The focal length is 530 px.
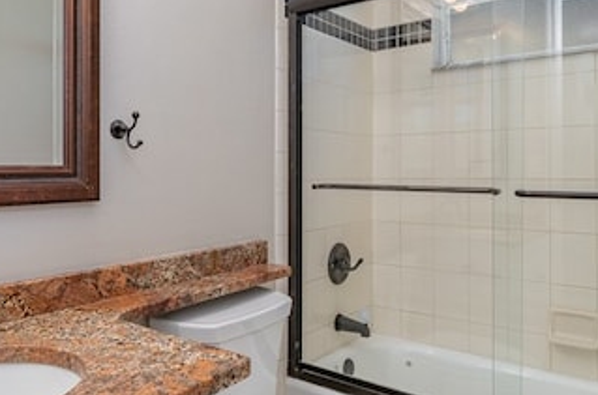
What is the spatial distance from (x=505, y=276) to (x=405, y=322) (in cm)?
45

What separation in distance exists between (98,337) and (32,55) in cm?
64

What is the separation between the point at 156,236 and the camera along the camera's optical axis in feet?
4.64

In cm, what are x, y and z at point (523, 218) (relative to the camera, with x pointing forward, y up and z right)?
(208, -7, 82)

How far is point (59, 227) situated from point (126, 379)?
21.2 inches

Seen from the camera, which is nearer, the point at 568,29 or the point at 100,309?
the point at 100,309

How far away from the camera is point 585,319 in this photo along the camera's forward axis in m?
2.04

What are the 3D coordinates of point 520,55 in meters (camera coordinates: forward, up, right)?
(2.03, 0.53, 0.80)

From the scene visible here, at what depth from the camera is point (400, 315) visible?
7.59ft

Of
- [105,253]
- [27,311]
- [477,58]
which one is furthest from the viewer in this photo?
[477,58]

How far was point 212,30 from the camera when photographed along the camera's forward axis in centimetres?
159

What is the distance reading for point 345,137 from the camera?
87.6 inches

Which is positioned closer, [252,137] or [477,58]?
[252,137]

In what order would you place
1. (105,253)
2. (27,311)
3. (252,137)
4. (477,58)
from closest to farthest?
(27,311), (105,253), (252,137), (477,58)

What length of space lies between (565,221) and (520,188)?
0.64ft

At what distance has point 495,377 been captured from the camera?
1.91m

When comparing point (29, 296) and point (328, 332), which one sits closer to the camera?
point (29, 296)

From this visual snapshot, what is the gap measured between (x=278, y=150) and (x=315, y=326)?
2.29 ft

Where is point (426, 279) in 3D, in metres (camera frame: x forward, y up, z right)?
(2.28, -0.34, 0.51)

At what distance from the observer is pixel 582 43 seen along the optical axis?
1.99m

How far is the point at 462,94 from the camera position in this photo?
215 centimetres

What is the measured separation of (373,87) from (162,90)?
1.17 metres

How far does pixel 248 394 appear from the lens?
1.39 metres
